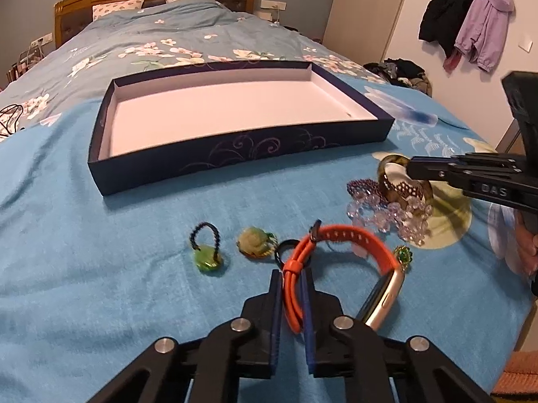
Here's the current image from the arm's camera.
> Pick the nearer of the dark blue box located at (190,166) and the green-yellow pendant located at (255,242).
The nearer one is the green-yellow pendant.
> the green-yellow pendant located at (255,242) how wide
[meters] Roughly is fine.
Roughly 0.02 m.
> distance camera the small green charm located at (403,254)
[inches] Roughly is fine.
Estimated at 6 in.
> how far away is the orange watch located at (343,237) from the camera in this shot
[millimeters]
Looks like 149 mm.
